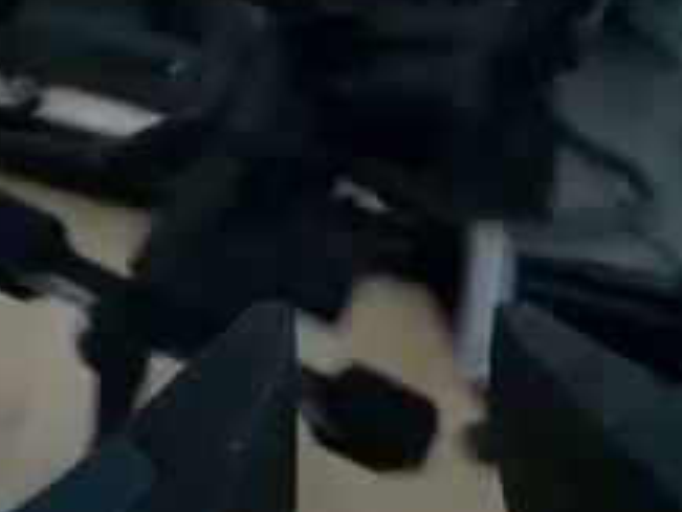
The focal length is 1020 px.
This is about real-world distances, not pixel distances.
[request] distance from the spot at x=353, y=4 to the spot at x=677, y=80?
[reply] 505.7 cm
[request] Report the depth value at the spot at x=639, y=378.
[reply] 8.8 cm
[request] What's the range from the camera to the spot at x=677, y=80?
[reply] 506.6 cm
[request] What is the distance between the camera and the spot at x=105, y=193?
[reply] 65.1 cm
[request] How far off is the spot at x=454, y=180 from the spot at x=551, y=343?
[reply] 23.4 cm
[request] Estimate the camera's range to the spot at x=353, y=4.
[reply] 35.9 cm
[request] From the viewpoint of this shot, is the spot at x=652, y=504 under 4 cm away? Answer yes or no.
[reply] no
